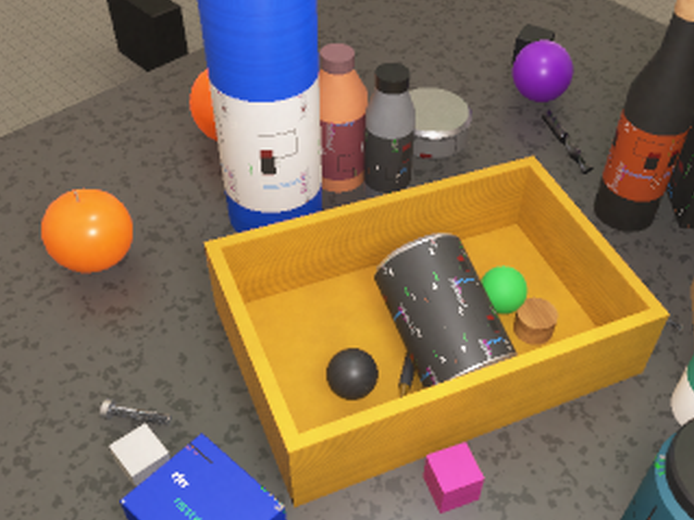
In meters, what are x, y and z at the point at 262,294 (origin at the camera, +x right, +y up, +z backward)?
(-0.071, -0.030, -0.684)

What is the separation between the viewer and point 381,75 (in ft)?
2.258

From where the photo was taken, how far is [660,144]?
67.2 centimetres

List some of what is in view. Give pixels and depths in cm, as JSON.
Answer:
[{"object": "bottle", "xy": [655, 118], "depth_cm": 65.5}, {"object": "box", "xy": [205, 514], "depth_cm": 52.5}, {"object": "can", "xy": [442, 310], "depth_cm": 56.9}]

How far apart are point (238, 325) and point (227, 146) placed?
0.563ft

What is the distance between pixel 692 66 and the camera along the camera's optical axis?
0.633 metres

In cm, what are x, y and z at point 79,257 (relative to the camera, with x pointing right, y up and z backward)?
(-21.7, 0.2, -67.2)

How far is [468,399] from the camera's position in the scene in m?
0.548

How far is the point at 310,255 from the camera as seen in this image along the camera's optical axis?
672 millimetres

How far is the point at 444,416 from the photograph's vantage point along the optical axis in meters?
0.552

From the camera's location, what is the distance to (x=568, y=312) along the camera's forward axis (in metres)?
0.676

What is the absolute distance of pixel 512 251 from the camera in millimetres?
726
